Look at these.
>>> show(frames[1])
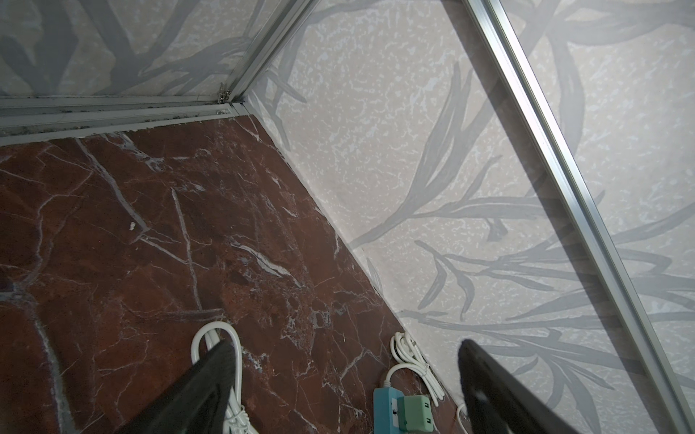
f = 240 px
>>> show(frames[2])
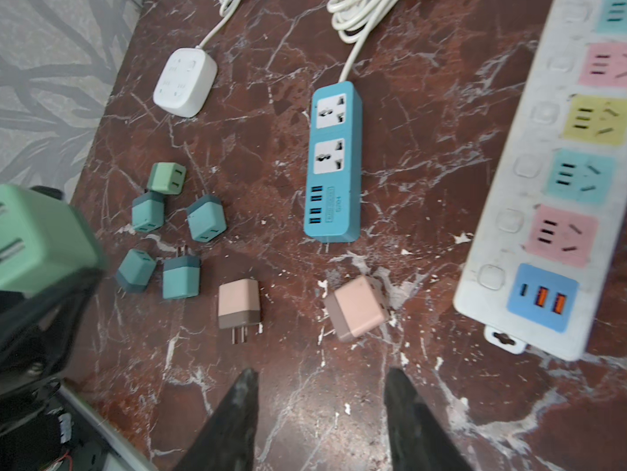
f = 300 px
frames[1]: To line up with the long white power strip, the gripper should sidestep left.
